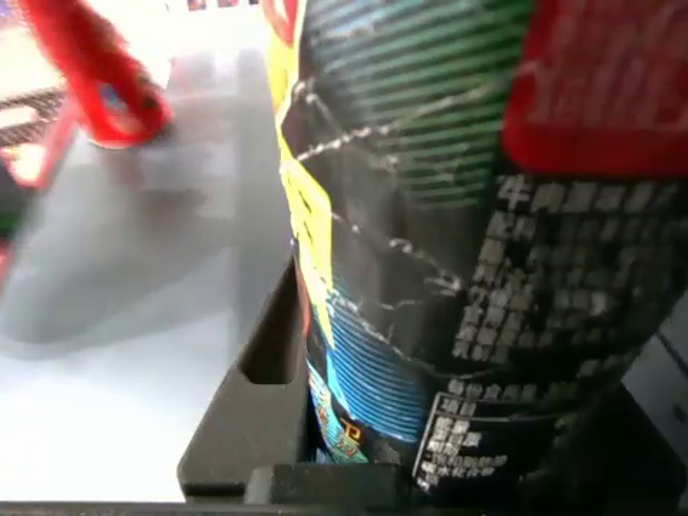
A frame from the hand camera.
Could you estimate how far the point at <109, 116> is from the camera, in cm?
35.3 centimetres
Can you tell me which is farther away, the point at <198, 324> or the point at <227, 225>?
the point at <227, 225>
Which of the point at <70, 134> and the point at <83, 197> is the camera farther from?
the point at <70, 134>
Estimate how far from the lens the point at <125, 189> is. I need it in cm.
32.7 centimetres
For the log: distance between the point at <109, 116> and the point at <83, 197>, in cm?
6.9 centimetres
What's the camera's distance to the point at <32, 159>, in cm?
36.6 centimetres
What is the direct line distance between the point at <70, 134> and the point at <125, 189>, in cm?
10.9 centimetres
